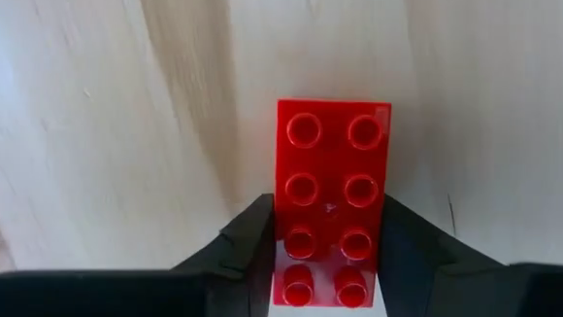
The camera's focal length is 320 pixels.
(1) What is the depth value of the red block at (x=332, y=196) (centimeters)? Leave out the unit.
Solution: 8.7
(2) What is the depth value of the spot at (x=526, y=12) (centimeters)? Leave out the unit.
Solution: 10.1
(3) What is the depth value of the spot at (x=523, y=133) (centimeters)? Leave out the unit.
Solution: 10.9
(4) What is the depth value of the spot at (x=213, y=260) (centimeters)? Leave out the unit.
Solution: 6.3
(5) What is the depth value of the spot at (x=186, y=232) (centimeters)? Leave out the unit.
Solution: 12.5
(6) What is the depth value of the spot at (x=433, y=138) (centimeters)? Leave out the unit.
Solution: 11.2
